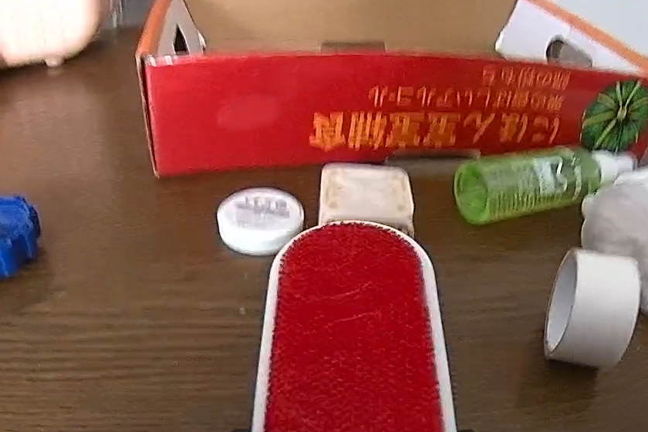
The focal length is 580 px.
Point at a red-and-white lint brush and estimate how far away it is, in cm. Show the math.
Location: (356, 397)
Edge pixels: (253, 408), (454, 419)
Size in the image = sqrt((454 - 253)^2 + (419 - 408)^2) = 201 px
Real size: about 5.1 cm
Distance from the camera = focal length * real size / size in the image = 580 * 5.1 / 201 = 14.7 cm
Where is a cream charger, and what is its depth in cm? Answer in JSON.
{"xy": [367, 197], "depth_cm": 24.3}
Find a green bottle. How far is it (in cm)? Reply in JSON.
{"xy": [537, 185], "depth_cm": 28.3}
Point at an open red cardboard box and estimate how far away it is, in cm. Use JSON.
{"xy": [406, 119], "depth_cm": 31.0}
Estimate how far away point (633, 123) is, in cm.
34.1
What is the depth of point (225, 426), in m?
0.190
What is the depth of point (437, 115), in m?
0.311
